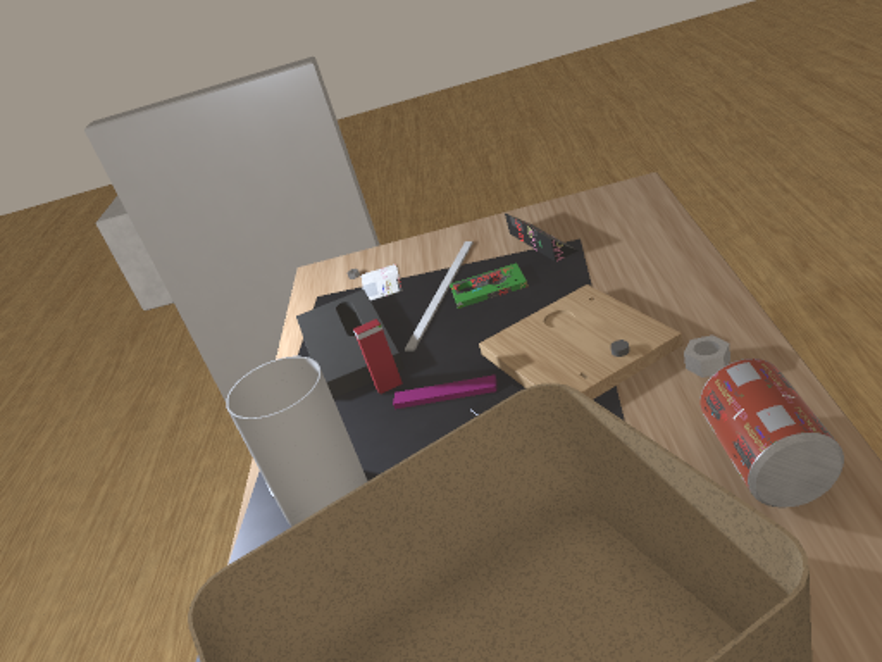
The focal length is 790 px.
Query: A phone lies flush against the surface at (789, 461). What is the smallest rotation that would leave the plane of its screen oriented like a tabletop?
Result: 90°
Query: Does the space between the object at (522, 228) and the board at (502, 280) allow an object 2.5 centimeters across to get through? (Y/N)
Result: Y
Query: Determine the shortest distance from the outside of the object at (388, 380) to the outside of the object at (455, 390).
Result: 1.9 centimeters
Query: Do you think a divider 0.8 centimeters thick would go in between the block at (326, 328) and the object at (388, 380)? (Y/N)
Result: Y
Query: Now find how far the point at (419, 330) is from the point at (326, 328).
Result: 12.3 centimeters
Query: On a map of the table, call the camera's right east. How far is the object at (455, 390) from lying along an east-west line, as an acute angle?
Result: 4°
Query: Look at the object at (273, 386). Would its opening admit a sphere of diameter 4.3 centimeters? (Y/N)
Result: Y
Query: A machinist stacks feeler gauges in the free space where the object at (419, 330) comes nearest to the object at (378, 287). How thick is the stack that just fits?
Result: 6.0 centimeters
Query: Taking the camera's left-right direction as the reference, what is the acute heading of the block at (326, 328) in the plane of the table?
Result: 72°
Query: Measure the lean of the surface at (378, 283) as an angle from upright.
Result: 90°
